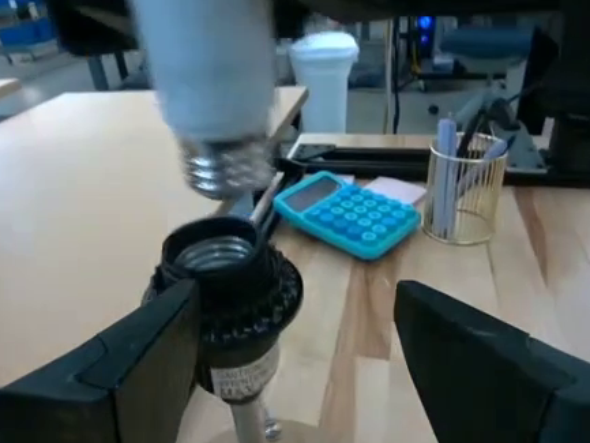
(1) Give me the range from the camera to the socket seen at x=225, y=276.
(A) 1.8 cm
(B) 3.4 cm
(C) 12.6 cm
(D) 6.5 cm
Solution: C
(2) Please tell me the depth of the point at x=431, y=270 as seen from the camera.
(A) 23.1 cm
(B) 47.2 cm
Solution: B
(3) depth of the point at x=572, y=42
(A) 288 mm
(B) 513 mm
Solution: B
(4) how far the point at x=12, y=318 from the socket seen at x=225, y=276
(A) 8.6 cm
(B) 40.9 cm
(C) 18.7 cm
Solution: B
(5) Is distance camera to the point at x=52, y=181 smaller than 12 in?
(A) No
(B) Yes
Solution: A
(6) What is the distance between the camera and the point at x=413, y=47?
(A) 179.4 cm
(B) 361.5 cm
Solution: B
